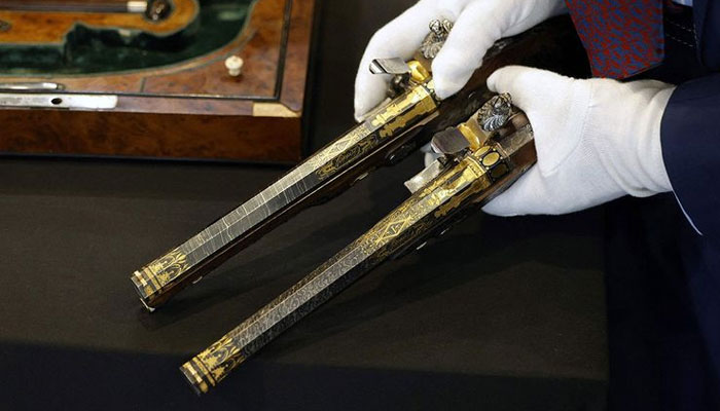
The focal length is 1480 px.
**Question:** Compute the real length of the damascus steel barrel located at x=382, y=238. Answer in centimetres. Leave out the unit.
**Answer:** 25.5

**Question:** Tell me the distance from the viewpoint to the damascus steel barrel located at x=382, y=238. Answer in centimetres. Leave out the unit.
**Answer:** 89.6

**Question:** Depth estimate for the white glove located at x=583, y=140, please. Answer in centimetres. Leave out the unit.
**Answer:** 89.5

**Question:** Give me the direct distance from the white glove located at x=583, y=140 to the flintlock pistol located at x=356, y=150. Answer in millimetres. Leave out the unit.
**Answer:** 140

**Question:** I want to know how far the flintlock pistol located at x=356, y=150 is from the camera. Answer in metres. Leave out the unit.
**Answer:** 0.920

